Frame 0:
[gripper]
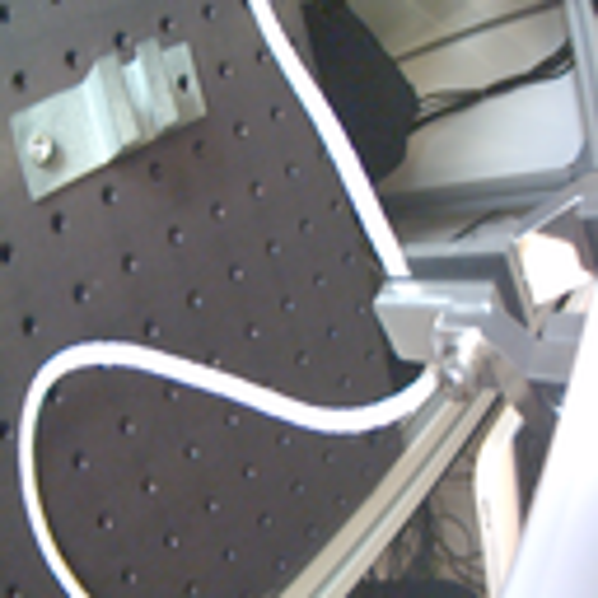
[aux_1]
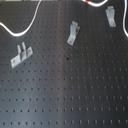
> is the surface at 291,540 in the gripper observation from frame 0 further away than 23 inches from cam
no
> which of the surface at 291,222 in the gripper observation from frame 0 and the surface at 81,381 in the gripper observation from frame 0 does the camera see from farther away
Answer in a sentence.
Checking the surface at 291,222 in the gripper observation from frame 0 against the surface at 81,381 in the gripper observation from frame 0, the farther from the camera turns out to be the surface at 291,222 in the gripper observation from frame 0.
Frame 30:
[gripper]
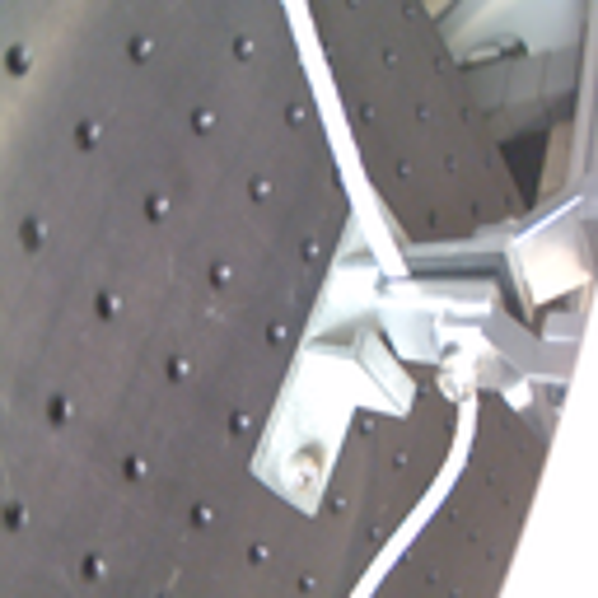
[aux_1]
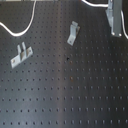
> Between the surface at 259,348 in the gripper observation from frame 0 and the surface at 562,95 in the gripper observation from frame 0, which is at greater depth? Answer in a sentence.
Between the surface at 259,348 in the gripper observation from frame 0 and the surface at 562,95 in the gripper observation from frame 0, the more distant from the lens is the surface at 562,95 in the gripper observation from frame 0.
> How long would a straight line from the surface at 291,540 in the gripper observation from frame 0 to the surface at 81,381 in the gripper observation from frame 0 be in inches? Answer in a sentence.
distance from the surface at 291,540 in the gripper observation from frame 0 to the surface at 81,381 in the gripper observation from frame 0 is roughly 5.5 inches
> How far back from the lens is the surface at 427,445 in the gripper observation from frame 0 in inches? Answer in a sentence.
The surface at 427,445 in the gripper observation from frame 0 is at a depth of 14.1 inches.
